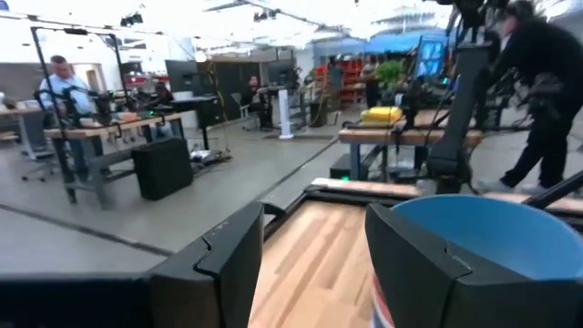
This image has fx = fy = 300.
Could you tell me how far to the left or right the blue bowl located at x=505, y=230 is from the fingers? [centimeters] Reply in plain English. 19.2 centimetres to the right, roughly.
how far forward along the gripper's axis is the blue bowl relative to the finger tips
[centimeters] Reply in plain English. 14.6 centimetres more.
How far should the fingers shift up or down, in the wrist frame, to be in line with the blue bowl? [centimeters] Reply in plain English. Shift 9.8 centimetres down to line up.
